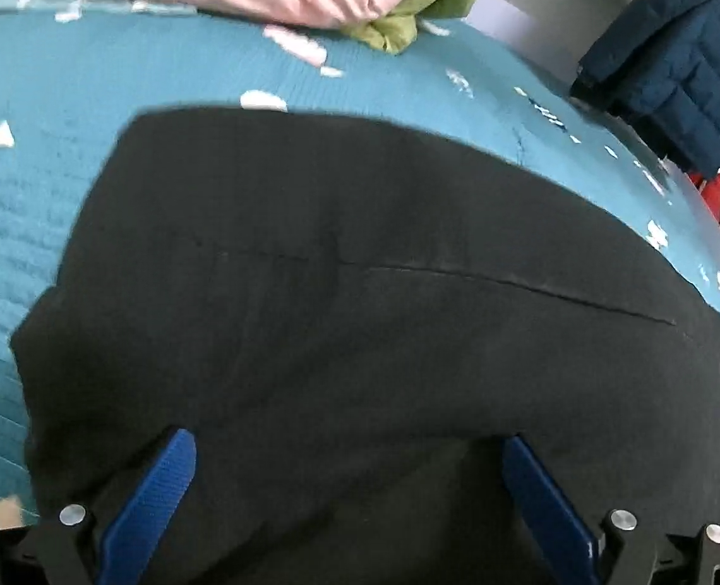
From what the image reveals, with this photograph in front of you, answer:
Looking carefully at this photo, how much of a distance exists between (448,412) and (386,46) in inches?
21.17

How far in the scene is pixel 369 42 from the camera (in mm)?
477

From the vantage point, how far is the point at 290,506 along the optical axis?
101 millimetres

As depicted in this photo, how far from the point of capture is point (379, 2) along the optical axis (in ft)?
1.263

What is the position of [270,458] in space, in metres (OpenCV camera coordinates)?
(-0.027, 0.050, 0.108)

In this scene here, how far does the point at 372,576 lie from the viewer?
0.292 feet

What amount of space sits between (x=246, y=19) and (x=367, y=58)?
169 millimetres

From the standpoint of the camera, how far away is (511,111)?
0.554 metres

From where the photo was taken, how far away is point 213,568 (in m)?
0.084

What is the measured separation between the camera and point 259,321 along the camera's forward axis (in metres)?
0.127

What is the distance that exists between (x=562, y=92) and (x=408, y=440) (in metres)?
1.106

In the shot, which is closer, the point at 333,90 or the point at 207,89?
the point at 207,89

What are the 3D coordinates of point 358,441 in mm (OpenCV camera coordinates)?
(0, 47, 116)

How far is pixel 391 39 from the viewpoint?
483 mm

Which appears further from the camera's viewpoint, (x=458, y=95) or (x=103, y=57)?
(x=458, y=95)

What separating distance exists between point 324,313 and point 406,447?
0.054 meters

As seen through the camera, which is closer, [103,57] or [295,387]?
[295,387]

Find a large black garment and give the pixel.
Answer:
(349,276)
